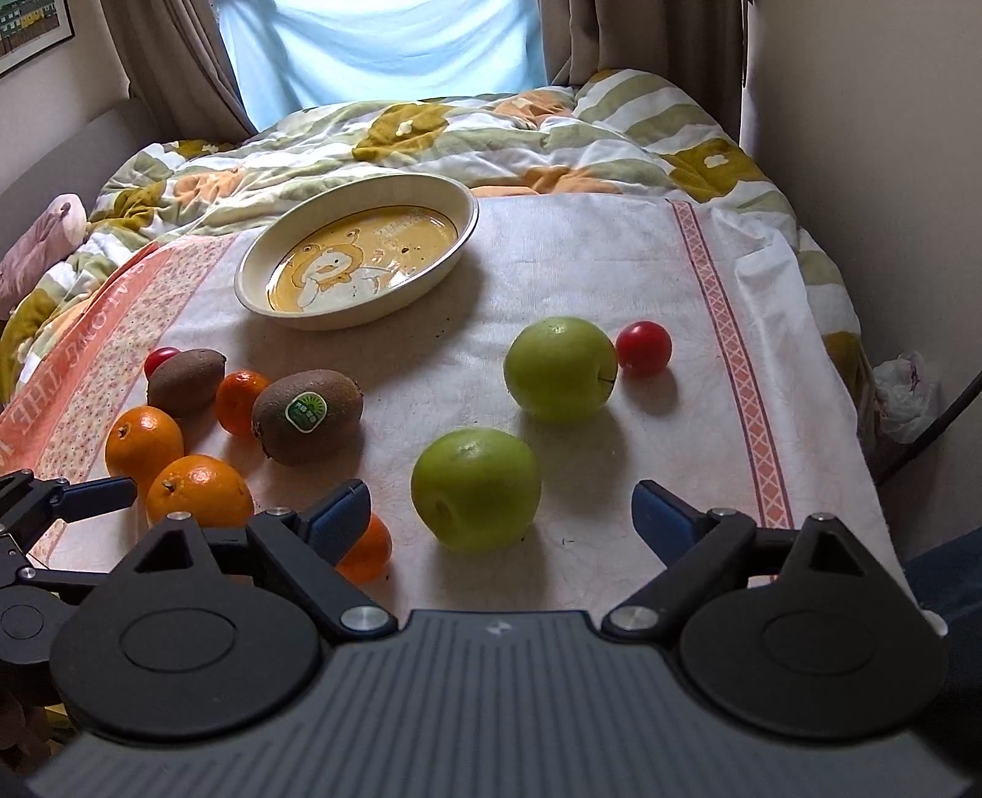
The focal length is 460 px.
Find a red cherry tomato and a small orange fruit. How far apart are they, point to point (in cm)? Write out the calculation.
Red cherry tomato: at (642, 344), depth ≈ 23.7 cm
Small orange fruit: at (202, 486), depth ≈ 18.1 cm
Offset in the image plane ≈ 22.9 cm
Depth offset = 23.7 - 18.1 = 5.6 cm
Straight-line distance = √(offset in the image plane² + depth offset²) = √(22.9² + 5.6²) = 23.6 cm
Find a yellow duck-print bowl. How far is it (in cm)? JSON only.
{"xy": [356, 253], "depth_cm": 35.8}
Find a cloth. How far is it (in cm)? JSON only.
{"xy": [748, 422], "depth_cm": 22.1}
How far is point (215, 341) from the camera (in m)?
0.318
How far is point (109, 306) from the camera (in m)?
0.391
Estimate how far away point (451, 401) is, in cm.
25.5
